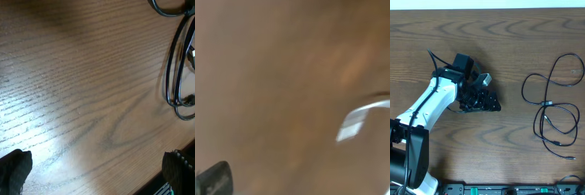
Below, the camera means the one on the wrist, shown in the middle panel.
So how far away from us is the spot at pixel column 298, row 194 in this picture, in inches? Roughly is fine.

12 in

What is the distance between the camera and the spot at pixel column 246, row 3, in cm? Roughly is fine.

34 cm

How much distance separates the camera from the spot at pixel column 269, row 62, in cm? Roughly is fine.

32 cm

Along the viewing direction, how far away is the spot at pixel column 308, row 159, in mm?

291 mm

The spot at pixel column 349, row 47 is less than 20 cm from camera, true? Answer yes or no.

No

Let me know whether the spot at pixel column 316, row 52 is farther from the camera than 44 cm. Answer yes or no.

No

